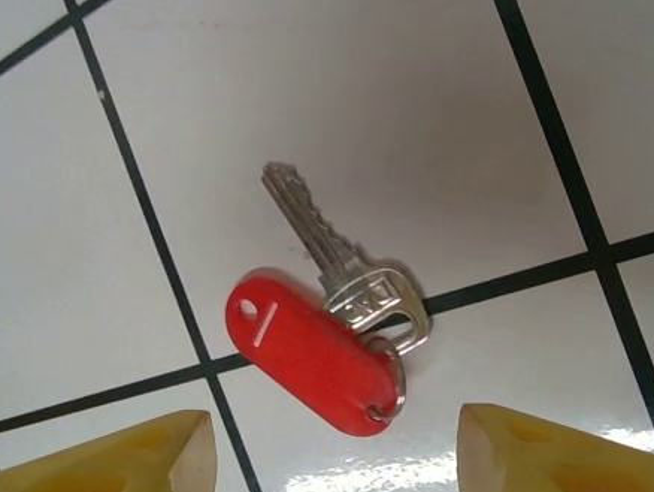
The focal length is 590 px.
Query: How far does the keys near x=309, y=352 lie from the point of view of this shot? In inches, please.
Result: 5.5 in
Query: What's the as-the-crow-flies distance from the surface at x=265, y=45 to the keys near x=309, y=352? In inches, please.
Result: 2.8 in
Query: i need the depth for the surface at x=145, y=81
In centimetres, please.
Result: 14.8 cm
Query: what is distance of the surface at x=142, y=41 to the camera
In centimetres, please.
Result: 14.6 cm
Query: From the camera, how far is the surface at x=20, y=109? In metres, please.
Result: 0.166 m
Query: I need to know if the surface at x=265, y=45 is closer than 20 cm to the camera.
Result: Yes
